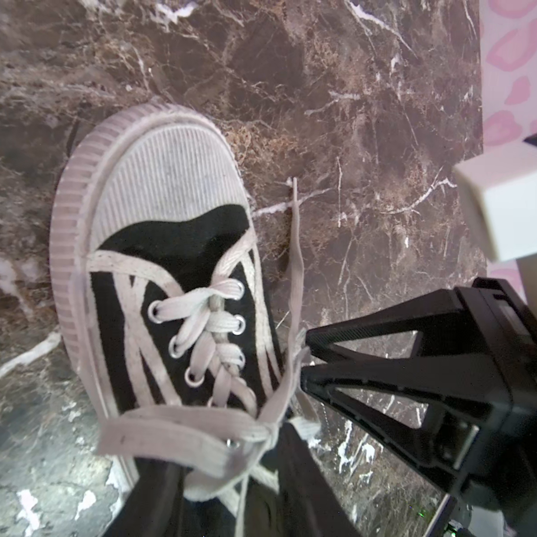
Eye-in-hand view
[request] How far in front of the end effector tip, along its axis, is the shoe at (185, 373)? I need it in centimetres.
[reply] 3.3
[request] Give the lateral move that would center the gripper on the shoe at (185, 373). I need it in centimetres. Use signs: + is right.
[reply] -1.7
